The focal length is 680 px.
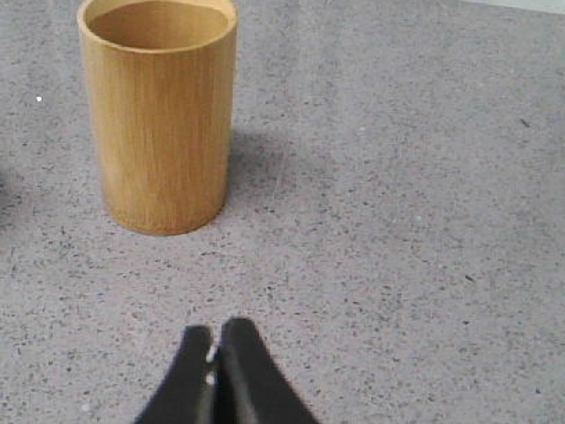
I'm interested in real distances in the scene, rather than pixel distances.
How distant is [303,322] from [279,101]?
0.207 meters

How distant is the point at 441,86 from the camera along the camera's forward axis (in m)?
0.557

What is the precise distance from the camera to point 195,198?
1.294ft

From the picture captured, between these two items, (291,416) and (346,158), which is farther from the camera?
(346,158)

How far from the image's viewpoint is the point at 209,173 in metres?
0.390

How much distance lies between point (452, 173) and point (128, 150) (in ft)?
0.759

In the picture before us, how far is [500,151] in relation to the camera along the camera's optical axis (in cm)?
50.2

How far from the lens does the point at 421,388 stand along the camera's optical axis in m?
0.354

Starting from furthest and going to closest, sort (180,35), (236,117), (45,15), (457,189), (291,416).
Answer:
1. (45,15)
2. (236,117)
3. (457,189)
4. (180,35)
5. (291,416)

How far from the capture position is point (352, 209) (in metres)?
0.442

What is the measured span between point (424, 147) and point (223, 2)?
0.203 m

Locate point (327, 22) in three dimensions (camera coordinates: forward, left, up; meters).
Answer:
(0.614, -0.040, 0.170)

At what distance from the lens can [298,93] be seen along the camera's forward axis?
53.3 cm

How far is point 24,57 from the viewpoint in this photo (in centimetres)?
53.2

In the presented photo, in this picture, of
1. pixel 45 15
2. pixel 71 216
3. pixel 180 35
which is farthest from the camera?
pixel 45 15

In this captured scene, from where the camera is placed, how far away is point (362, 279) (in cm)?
40.2

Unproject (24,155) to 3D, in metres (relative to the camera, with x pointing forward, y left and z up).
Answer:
(0.448, 0.175, 0.038)

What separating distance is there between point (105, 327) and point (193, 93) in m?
0.132

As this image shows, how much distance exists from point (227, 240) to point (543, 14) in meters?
0.420

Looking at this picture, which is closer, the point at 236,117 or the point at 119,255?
the point at 119,255

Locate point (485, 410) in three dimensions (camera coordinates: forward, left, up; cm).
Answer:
(34.9, -9.8, -9.6)

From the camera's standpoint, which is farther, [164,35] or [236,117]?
[236,117]

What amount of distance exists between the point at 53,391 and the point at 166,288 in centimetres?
8.2
